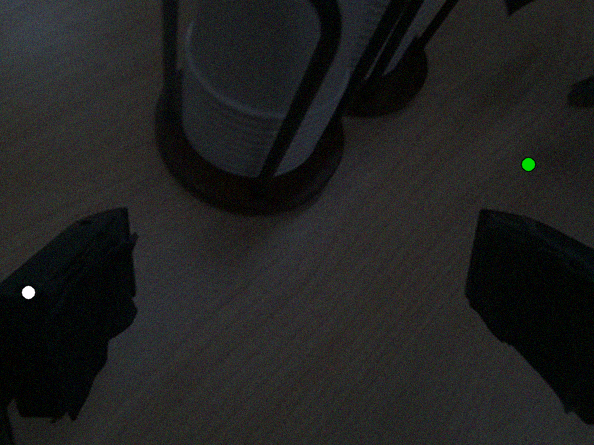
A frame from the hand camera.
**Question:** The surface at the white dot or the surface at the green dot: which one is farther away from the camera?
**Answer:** The surface at the green dot.

